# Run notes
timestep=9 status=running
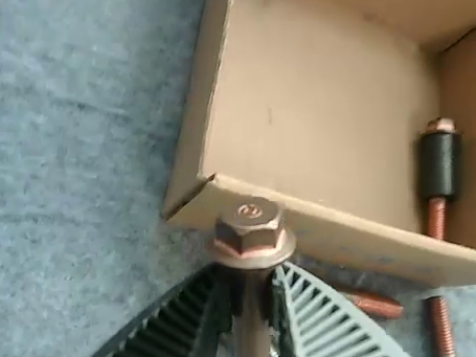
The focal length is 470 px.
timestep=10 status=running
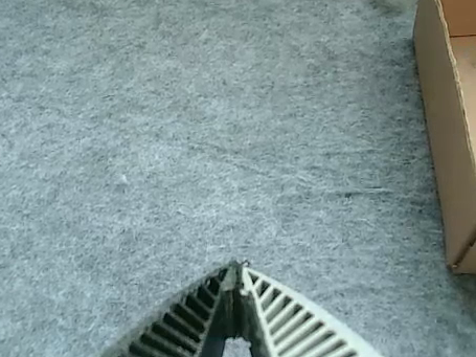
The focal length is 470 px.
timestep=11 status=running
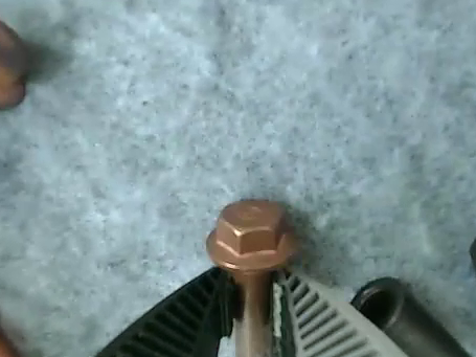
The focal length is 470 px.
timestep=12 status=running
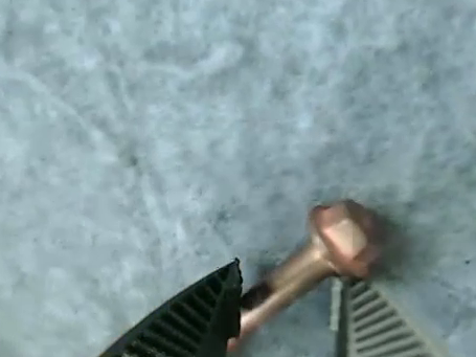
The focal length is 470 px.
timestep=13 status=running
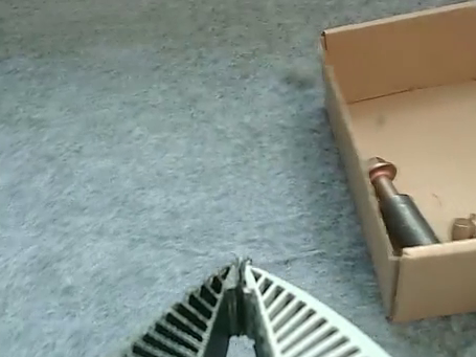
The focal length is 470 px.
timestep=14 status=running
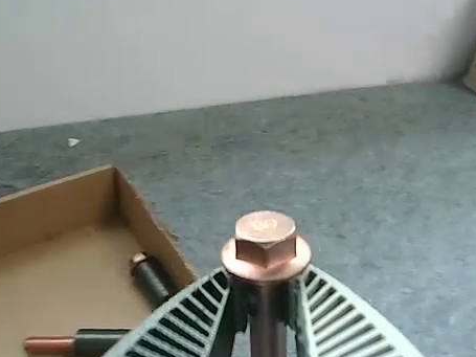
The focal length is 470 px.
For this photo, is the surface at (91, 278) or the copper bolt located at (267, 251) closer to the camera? copper bolt located at (267, 251)
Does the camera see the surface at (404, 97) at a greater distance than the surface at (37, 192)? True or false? True.
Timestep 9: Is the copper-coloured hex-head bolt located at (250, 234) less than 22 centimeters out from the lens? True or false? True.
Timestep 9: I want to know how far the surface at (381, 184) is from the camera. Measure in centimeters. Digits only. 24.4
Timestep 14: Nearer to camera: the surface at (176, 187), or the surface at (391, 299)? surface at (391, 299)
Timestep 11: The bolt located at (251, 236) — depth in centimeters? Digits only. 10.0
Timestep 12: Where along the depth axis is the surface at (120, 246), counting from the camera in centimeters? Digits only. 13.4
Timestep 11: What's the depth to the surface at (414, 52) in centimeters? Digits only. 9.9
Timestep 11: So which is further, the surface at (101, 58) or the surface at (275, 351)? surface at (275, 351)
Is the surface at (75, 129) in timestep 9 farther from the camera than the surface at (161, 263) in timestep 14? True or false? False.
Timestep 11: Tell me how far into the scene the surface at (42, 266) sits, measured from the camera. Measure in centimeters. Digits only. 12.6
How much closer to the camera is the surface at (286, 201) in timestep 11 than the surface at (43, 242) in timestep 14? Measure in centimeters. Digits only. 24.4
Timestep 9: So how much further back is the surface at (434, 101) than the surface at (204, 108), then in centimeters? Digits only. 10.8
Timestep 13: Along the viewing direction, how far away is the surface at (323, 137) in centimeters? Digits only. 28.4
